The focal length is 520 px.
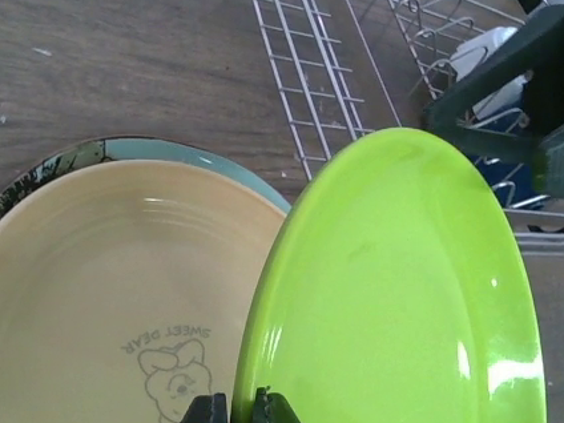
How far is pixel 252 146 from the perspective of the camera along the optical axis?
14.36 inches

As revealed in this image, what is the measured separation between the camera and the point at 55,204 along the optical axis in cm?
21.0

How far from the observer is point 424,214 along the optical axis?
16.5cm

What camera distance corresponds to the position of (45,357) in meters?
0.19

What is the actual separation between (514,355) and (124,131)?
0.24 meters

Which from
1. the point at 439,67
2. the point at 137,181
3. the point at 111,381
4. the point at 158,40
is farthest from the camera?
the point at 439,67

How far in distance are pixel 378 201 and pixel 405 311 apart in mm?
35

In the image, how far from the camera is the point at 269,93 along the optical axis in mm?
404

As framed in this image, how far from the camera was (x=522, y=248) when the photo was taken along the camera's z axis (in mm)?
486

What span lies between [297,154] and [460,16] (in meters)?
0.41

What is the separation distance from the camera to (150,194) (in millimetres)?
249

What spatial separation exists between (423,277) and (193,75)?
0.26 m

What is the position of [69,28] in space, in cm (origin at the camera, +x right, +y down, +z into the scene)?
(-13.7, -11.8, 32.9)

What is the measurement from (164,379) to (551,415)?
1.039 ft

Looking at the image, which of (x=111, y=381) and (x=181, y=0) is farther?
(x=181, y=0)

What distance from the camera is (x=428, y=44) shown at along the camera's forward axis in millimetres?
592

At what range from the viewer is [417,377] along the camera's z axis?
0.16 meters

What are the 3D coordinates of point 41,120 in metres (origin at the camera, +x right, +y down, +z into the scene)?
(-0.135, -0.051, 0.284)

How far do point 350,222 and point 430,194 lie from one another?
0.117ft

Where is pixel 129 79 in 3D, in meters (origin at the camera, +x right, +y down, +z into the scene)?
(-0.099, -0.086, 0.335)

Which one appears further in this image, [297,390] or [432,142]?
[432,142]

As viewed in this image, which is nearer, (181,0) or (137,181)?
(137,181)

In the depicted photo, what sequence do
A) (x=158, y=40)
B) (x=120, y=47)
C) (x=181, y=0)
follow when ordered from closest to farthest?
(x=120, y=47) < (x=158, y=40) < (x=181, y=0)
